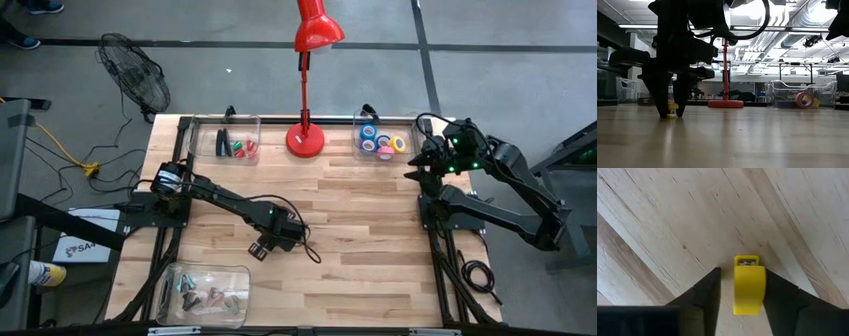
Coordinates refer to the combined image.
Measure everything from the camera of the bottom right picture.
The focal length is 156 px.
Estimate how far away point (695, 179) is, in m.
0.085
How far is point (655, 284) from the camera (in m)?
0.105
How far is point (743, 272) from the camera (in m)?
0.088
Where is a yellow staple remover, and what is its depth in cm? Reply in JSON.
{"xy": [749, 285], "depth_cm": 8.6}
